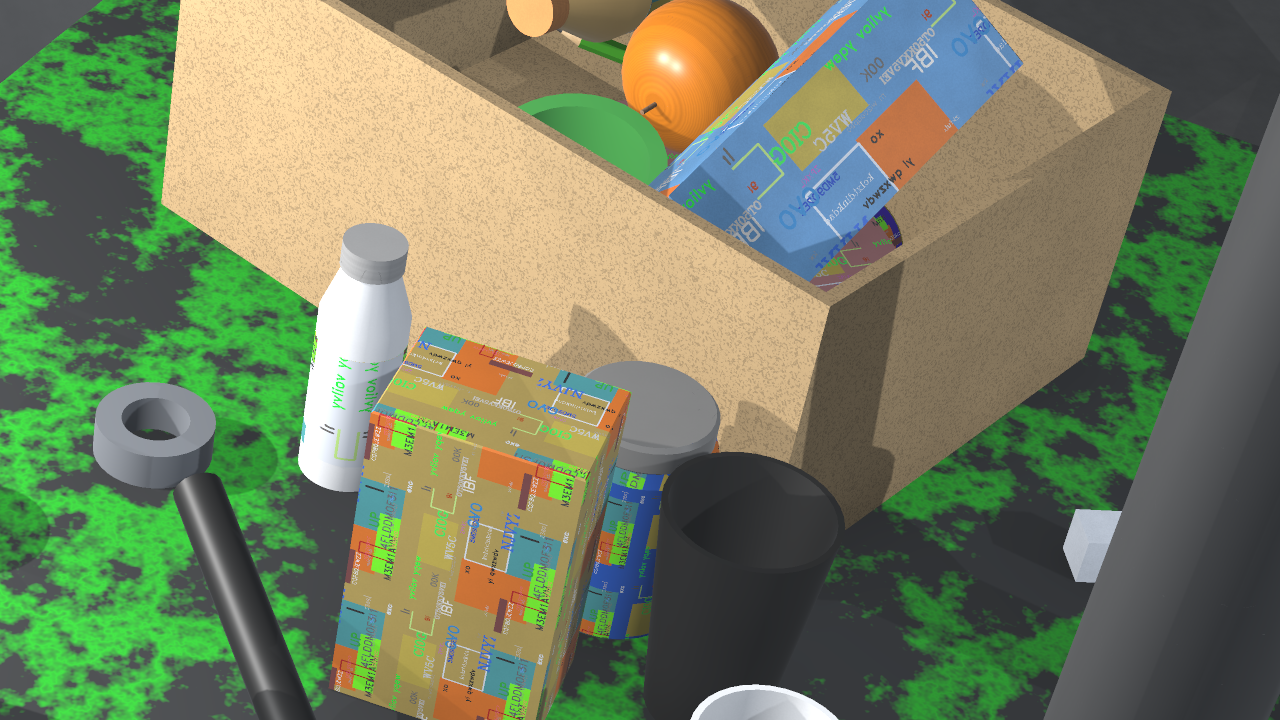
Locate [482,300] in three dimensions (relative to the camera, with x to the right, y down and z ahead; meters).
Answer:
(-0.076, -0.029, 1.433)

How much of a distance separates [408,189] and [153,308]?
0.153 m

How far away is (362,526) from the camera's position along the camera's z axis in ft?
4.055

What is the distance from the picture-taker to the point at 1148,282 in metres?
1.669

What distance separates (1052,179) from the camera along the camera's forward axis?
1428 mm

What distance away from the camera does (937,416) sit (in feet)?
4.810

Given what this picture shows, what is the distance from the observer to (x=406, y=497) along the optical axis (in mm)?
1221

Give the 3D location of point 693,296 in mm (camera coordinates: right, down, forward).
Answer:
(24, -29, 1342)

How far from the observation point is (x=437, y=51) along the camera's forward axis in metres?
1.685

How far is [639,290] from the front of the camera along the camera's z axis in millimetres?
1363

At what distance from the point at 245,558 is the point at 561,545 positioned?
0.141 metres

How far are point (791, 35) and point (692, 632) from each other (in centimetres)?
47.5

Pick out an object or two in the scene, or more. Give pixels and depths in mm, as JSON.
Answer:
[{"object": "box", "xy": [475, 533], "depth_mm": 1221}, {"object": "cup", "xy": [726, 601], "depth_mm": 1245}]

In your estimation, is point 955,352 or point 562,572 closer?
point 562,572

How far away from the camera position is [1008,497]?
4.881 feet

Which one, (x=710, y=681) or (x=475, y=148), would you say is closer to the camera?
(x=710, y=681)

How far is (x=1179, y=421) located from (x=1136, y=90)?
661 millimetres

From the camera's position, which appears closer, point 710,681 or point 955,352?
point 710,681
